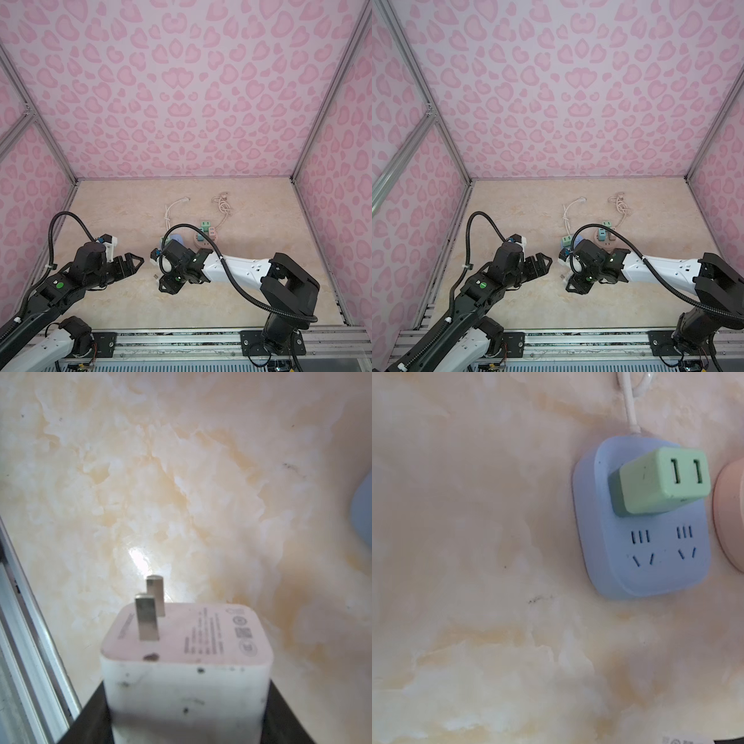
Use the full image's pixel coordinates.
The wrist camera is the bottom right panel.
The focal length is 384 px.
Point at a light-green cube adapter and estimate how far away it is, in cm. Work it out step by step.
Location: (660, 490)
Edges: (610, 490), (708, 471)
Size in pixels = √((708 - 610)² + (490 - 471)²) = 100 px
True size ≈ 5.7 cm
Distance from the camera = focal length · true size / size in pixels = 384 · 5.7 / 100 = 21.9 cm
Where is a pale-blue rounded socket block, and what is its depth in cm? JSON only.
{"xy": [638, 567], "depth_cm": 24.4}
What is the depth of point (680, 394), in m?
0.324
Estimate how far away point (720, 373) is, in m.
0.359
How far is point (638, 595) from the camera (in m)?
0.244
